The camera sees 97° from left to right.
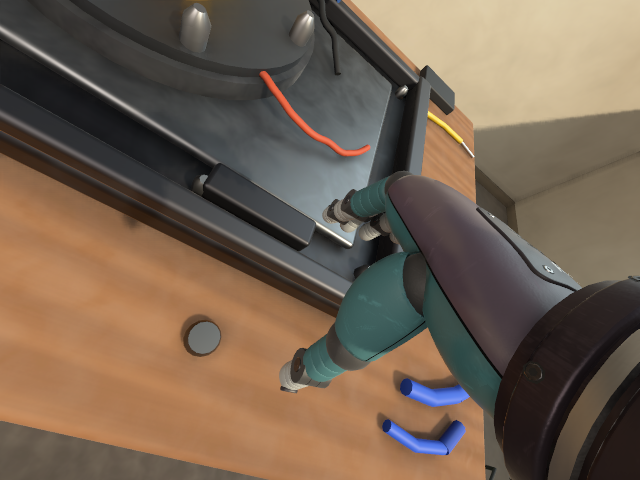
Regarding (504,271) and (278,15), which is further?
(278,15)

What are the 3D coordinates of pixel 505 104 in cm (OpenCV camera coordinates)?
(139.5, -101.9, 214.2)

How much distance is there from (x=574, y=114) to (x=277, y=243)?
274.3cm

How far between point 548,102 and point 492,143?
442 mm

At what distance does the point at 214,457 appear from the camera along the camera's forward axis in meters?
0.298

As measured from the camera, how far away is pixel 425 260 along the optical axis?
0.093m

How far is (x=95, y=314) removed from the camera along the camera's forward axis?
28.5cm

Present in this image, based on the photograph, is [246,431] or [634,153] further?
[634,153]

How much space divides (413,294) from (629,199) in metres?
2.976

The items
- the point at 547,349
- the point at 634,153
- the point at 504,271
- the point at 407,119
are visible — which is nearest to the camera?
the point at 547,349

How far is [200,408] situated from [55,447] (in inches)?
32.01

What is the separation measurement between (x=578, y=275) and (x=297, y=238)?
2612mm

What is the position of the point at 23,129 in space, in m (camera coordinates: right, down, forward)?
(-0.246, -0.092, 0.236)

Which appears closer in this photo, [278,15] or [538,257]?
[538,257]

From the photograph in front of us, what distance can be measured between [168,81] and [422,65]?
2.259m

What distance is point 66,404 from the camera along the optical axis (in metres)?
0.254

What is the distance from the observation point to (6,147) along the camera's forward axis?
0.265m

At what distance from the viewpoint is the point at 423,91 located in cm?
64.5

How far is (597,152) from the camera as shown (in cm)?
225.1

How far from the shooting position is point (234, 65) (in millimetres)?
336

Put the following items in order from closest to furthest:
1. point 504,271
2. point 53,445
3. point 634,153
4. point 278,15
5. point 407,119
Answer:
1. point 504,271
2. point 278,15
3. point 407,119
4. point 53,445
5. point 634,153

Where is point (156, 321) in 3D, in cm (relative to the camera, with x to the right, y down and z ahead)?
(-17.8, 8.9, 31.1)

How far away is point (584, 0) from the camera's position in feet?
5.240
